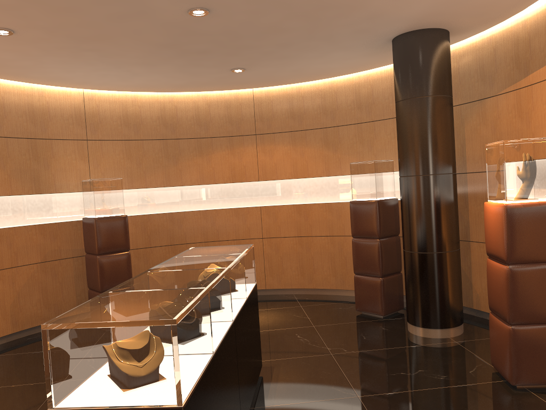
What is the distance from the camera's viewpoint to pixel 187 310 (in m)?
2.17

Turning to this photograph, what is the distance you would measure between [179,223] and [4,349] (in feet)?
9.52

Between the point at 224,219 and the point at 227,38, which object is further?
the point at 224,219

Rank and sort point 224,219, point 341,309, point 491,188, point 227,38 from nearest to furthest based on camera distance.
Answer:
point 491,188
point 227,38
point 341,309
point 224,219

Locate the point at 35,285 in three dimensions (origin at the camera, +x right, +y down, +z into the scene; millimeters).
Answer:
(-3162, 1075, 6294)

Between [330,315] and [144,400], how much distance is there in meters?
4.52

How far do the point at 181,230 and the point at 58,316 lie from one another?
5369mm

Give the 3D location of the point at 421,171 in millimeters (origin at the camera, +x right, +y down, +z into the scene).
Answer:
(1595, -364, 5079)

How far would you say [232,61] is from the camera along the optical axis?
18.9 ft

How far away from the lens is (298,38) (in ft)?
16.6

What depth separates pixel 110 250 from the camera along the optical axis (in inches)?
244

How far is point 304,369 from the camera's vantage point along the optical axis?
4.51 metres

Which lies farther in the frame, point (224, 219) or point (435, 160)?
point (224, 219)

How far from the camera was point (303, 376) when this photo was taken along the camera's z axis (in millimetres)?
4333

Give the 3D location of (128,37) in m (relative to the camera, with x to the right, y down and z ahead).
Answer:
(-1.43, -1.65, 4.66)

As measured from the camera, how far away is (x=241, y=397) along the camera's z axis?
3.34 metres

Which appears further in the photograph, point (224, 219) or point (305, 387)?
point (224, 219)

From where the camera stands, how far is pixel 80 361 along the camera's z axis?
80.0 inches

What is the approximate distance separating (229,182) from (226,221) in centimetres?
63

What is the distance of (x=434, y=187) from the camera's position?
16.6 ft

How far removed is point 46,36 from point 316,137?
4.04 metres

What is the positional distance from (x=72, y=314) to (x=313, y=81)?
584 centimetres

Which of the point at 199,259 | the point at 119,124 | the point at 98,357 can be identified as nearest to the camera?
the point at 98,357
